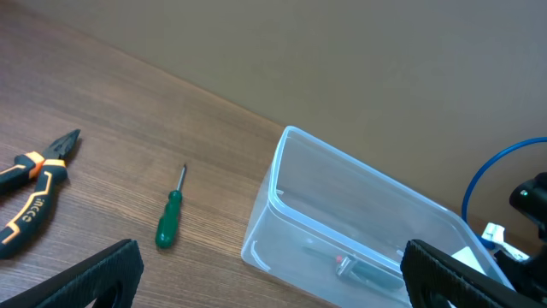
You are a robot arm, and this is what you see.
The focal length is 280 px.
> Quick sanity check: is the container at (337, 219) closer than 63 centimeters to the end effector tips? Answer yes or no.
Yes
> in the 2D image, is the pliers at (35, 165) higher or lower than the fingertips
Higher
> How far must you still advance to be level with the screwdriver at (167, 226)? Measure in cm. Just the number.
14.1
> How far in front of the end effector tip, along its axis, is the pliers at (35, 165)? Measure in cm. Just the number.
15.2
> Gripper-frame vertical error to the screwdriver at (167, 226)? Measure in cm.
down 10.9
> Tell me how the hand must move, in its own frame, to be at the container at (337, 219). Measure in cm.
right 9.8, down 21.1, forward 27.8
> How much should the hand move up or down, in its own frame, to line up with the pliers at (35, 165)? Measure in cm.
down 4.8
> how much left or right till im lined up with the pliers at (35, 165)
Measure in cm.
left 22.1
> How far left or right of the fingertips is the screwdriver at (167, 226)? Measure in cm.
left 10.4
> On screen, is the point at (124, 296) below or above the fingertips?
Below
